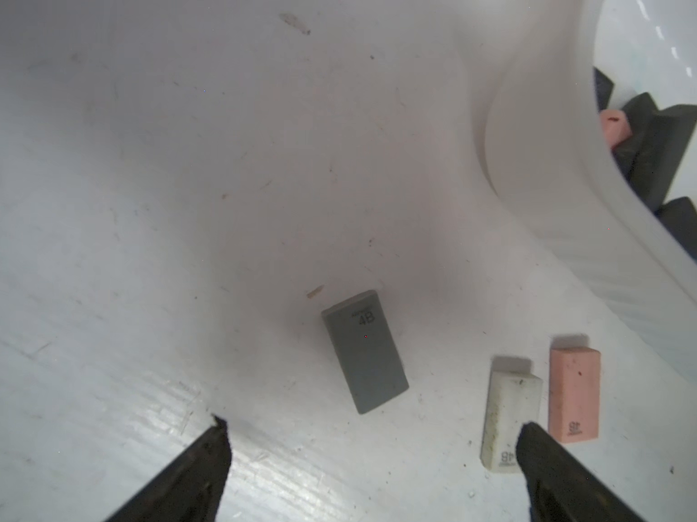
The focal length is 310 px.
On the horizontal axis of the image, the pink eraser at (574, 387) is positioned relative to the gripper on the right.
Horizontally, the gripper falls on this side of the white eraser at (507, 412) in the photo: left
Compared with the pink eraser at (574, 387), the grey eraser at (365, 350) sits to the left in the photo.
